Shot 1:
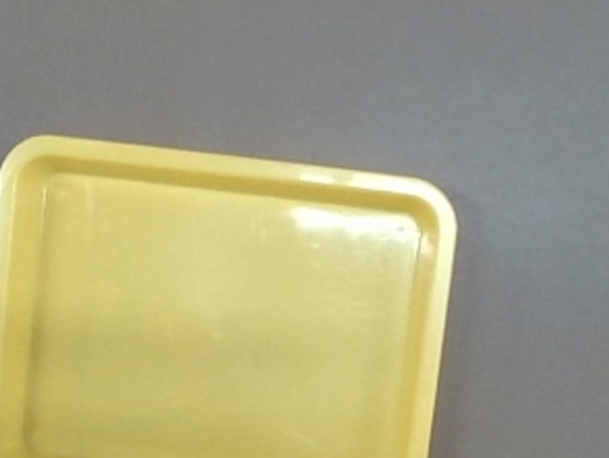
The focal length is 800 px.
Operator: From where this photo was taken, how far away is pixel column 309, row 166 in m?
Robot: Looking through the camera, pixel column 309, row 166 is about 0.578 metres away.
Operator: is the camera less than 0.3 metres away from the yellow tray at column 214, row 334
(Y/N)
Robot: N
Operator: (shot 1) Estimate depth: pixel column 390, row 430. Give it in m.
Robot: Seen from the camera, pixel column 390, row 430 lies at a depth of 0.597 metres.
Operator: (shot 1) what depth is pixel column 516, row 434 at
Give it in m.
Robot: Relative to the camera, pixel column 516, row 434 sits at a depth of 0.592 metres.
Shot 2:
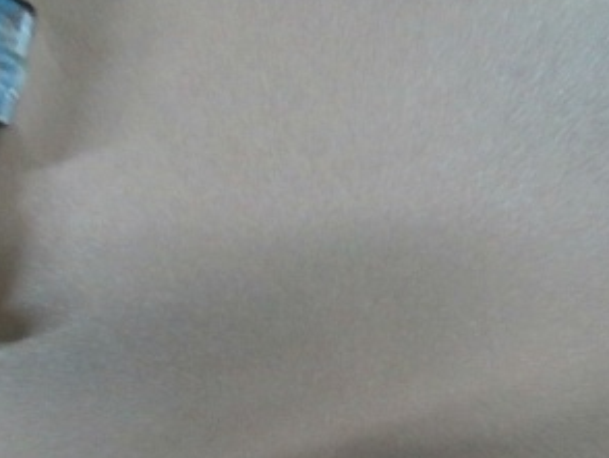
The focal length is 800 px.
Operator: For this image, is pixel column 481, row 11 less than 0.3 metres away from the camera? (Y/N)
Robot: Y
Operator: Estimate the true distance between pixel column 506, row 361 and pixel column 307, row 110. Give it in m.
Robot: Measured in 3D, the distance from pixel column 506, row 361 to pixel column 307, row 110 is 0.067 metres.
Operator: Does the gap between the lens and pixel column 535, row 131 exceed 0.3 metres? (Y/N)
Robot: N
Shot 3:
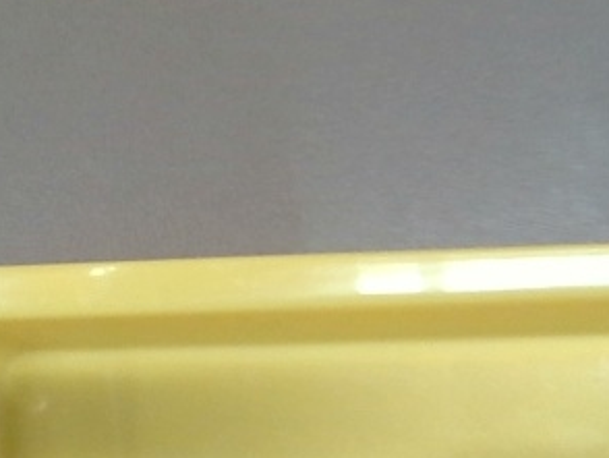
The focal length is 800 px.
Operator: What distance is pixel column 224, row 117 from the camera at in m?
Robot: From the look of it, pixel column 224, row 117 is 0.247 metres from the camera.
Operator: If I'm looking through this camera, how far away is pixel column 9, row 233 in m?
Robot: The distance from the camera to pixel column 9, row 233 is 0.247 metres.
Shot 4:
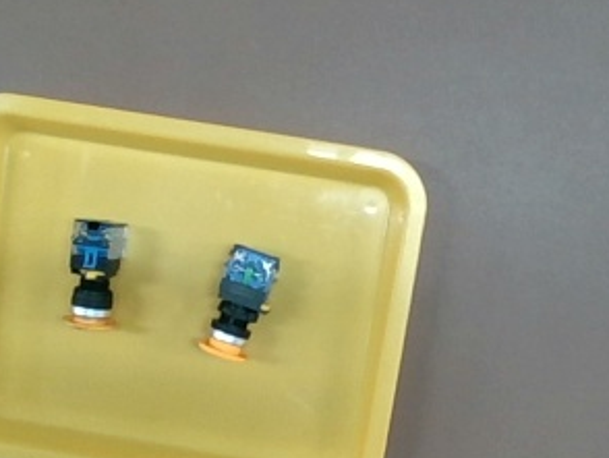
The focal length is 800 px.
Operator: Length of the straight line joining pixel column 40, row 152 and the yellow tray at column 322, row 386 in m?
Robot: Taking depth into account, pixel column 40, row 152 and the yellow tray at column 322, row 386 are 0.269 metres apart.
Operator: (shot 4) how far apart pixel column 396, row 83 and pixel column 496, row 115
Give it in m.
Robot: In the real scene, pixel column 396, row 83 and pixel column 496, row 115 are separated by 0.074 metres, point to point.
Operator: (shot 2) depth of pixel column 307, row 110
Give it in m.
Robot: Measured from the camera, pixel column 307, row 110 is 0.168 metres away.
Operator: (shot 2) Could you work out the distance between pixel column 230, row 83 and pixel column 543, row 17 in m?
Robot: Pixel column 230, row 83 and pixel column 543, row 17 are 0.064 metres apart.
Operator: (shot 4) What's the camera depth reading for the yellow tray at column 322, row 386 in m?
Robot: The z-distance from the camera to the yellow tray at column 322, row 386 is 0.588 metres.
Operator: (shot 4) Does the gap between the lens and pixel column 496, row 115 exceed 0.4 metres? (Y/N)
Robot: Y
